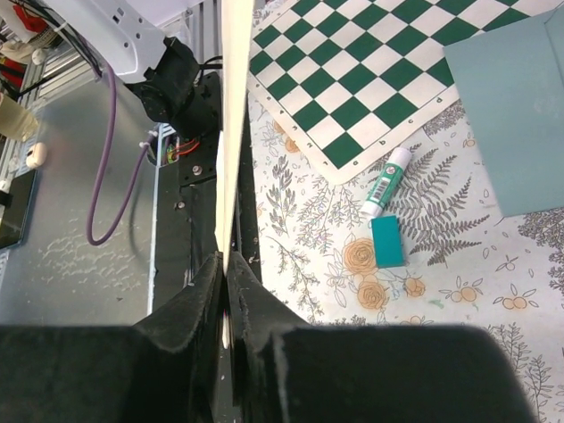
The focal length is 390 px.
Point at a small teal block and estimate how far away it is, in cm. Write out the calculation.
Position in the image: (385, 231)
Endpoints: (384, 216), (391, 267)
Size in the image = √((391 − 384)² + (267 − 216)²) = 51 px
Actual size ≈ 5.1 cm
Distance from the camera = focal length × actual size ÷ size in the image = 390 × 5.1 ÷ 51 = 39.0 cm
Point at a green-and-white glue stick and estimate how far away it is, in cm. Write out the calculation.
Position in the image: (393, 170)
Endpoints: (368, 216), (405, 148)
Size in the image = √((405 − 368)² + (216 − 148)²) = 77 px
Actual size ≈ 8.2 cm
Distance from the camera = focal length × actual size ÷ size in the image = 390 × 8.2 ÷ 77 = 41.5 cm
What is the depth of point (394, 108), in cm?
44.7
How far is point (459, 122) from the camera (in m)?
0.406
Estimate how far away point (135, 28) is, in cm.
43.0
